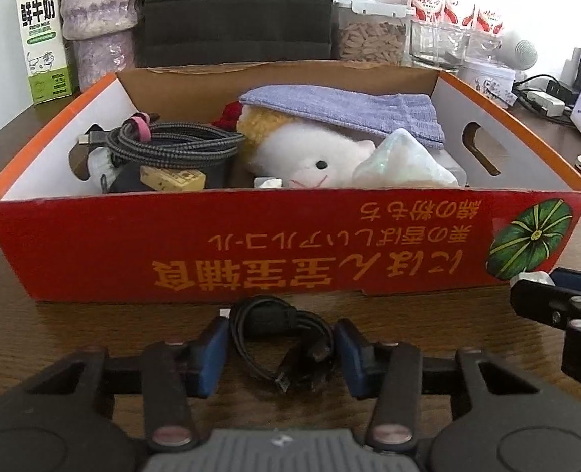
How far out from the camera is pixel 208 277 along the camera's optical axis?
0.570 ft

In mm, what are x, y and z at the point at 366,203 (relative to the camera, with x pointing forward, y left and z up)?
(151, -31, 13)

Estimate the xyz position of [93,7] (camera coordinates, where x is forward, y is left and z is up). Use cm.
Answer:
(38.9, 26.7, 31.0)

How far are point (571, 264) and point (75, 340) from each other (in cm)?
32.5

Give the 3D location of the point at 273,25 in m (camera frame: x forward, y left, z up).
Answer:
(0.444, 0.022, 0.280)

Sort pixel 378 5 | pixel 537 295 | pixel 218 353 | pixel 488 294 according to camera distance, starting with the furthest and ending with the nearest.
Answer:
pixel 378 5 > pixel 488 294 > pixel 537 295 > pixel 218 353

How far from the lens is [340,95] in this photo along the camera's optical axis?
294 mm

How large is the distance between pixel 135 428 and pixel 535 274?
0.213m

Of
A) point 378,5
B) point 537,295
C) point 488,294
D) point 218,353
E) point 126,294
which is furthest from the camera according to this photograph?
point 378,5

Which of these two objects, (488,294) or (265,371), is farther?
(488,294)

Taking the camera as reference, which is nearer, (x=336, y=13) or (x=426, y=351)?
(x=426, y=351)

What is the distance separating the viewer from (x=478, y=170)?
0.902 feet

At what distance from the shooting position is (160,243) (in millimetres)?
157

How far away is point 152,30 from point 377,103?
1.131 feet

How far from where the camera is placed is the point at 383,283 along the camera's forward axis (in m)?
0.188

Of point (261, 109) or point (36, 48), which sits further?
point (36, 48)

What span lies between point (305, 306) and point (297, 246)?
0.038 m

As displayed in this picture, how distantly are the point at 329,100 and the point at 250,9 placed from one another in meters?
0.261

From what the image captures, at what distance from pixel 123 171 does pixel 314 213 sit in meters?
0.126

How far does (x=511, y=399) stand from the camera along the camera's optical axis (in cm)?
6.3

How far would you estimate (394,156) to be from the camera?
0.170 m

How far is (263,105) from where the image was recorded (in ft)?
0.778

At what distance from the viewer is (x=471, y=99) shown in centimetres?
28.7
